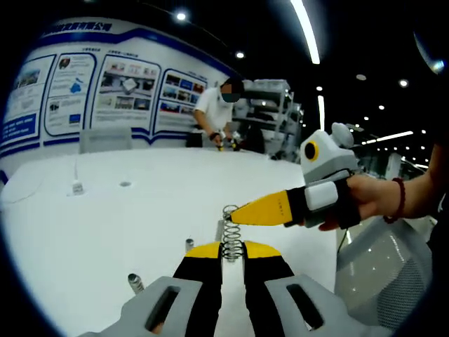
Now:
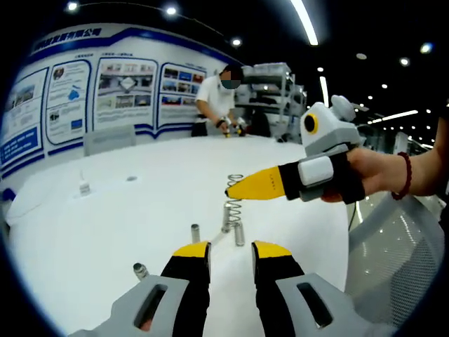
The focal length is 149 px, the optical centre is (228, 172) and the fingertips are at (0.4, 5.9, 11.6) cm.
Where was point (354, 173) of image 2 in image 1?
[353, 198]
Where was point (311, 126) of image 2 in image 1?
[312, 154]
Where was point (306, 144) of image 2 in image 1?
[306, 171]
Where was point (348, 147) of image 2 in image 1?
[349, 173]
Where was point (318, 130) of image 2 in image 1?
[318, 158]
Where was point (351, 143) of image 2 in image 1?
[350, 169]
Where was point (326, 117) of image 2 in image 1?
[326, 145]
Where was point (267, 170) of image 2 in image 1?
[275, 194]
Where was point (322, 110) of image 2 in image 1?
[322, 138]
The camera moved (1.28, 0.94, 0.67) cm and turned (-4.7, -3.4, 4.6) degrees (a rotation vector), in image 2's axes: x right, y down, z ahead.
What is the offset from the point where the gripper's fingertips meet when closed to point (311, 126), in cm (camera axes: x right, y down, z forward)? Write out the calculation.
Same point in image 1: (312, 154)
Lens distortion: too large to triangulate
Depth by eye ≈ 16.3 cm
Right of the camera ≈ 10.7 cm
Down from the camera ≈ -5.8 cm
Offset = (right, down, depth) − fingertips = (10.7, -5.8, 16.3) − (0.4, 5.9, 11.6) = (10.3, -11.7, 4.7) cm
Between the fingers? no
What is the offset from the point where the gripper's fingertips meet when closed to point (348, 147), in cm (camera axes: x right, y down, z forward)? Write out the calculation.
Same point in image 1: (349, 173)
Lens distortion: too large to triangulate
Depth by eye ≈ 12.8 cm
Right of the camera ≈ 13.8 cm
Down from the camera ≈ -2.9 cm
Offset = (right, down, depth) − fingertips = (13.8, -2.9, 12.8) − (0.4, 5.9, 11.6) = (13.4, -8.8, 1.2) cm
Between the fingers? no
